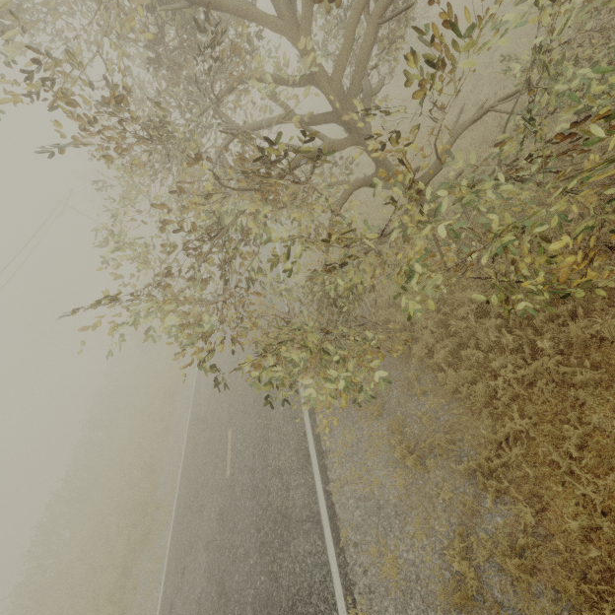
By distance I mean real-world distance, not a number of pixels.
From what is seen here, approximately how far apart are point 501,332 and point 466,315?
738 mm

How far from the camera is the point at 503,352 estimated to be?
652 cm

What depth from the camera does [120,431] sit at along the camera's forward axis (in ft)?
72.6

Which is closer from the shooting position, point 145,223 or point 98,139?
point 145,223

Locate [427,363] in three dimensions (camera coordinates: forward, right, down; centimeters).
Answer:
(757, 288, 135)

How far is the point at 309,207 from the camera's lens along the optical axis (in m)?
4.33

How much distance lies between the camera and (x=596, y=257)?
3315 millimetres

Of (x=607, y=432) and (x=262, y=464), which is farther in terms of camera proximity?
(x=262, y=464)

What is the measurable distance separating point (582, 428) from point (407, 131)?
1322 centimetres

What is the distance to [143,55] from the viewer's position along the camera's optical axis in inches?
294

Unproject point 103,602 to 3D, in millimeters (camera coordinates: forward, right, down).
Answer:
(12275, -8005, 11617)

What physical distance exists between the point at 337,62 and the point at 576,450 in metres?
7.16

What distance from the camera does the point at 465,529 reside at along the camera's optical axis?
206 inches

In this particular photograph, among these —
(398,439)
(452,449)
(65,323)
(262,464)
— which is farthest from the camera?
(65,323)

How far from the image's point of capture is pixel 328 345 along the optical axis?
4530mm

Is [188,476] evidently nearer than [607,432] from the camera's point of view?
No

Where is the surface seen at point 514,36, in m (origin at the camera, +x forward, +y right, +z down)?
(11.57, 7.54, -9.82)

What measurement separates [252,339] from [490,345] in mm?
5007

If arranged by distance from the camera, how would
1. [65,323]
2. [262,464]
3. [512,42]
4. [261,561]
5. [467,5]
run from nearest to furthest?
[261,561], [262,464], [512,42], [467,5], [65,323]
